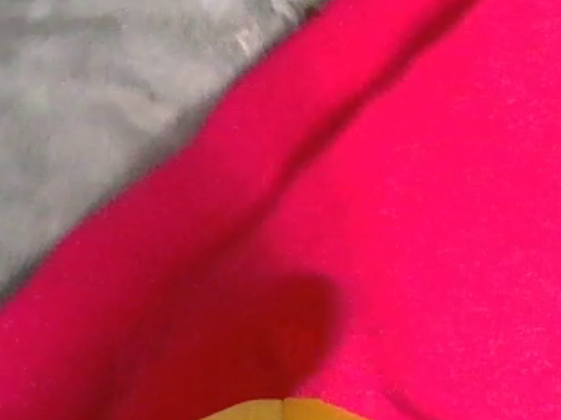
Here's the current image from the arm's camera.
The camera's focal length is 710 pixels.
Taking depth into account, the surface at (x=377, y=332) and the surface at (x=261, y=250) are 3 centimeters apart.
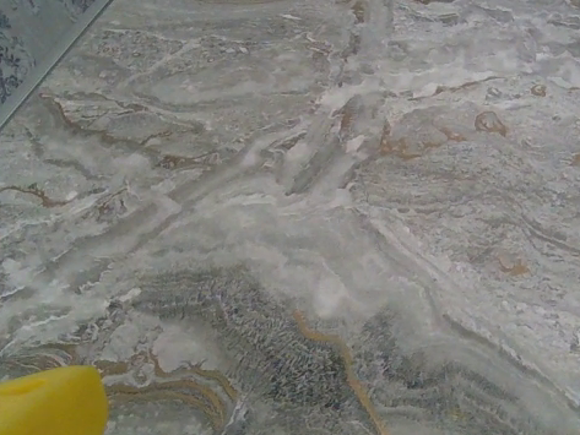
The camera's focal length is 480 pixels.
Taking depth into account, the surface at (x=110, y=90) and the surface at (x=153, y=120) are 4 centimeters apart.
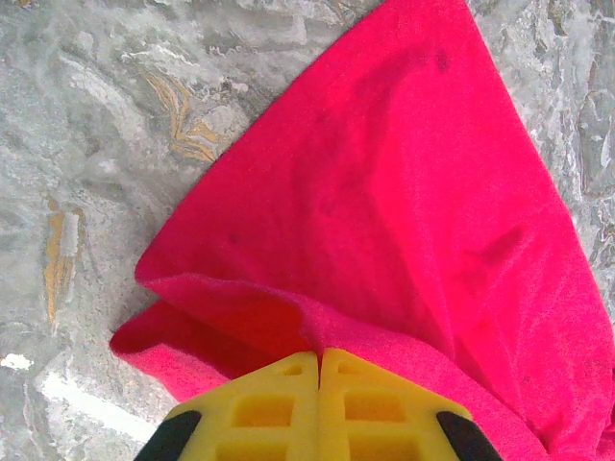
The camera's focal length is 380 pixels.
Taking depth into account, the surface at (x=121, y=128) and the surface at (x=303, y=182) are 9 centimeters apart.
